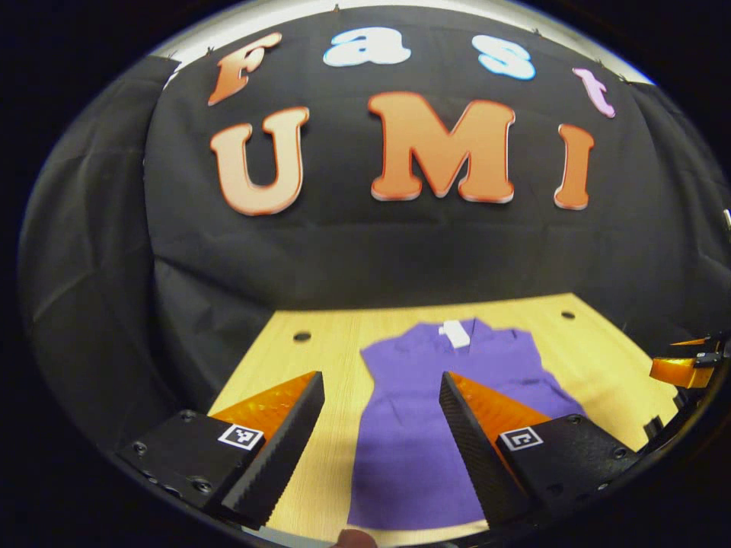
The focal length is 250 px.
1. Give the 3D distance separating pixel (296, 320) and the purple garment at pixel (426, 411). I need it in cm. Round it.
Roughly 55 cm.
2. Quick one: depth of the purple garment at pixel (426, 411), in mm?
Around 385 mm.
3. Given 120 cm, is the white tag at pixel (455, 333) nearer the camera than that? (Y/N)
Y
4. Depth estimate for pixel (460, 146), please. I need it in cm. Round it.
Looks like 49 cm.
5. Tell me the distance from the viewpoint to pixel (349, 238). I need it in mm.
Maybe 677 mm.
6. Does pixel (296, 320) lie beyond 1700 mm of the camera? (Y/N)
N
